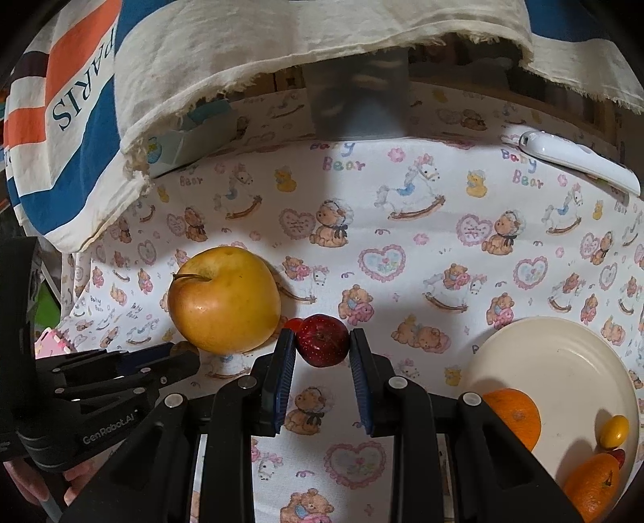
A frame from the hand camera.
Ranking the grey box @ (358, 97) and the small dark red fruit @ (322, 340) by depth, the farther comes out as the grey box.
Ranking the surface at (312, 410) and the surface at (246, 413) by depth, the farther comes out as the surface at (312, 410).
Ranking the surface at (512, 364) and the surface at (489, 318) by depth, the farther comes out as the surface at (489, 318).
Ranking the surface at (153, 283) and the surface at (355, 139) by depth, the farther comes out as the surface at (153, 283).
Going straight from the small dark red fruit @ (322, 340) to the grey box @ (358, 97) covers 15 cm.
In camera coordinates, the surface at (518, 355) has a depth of 14 cm.
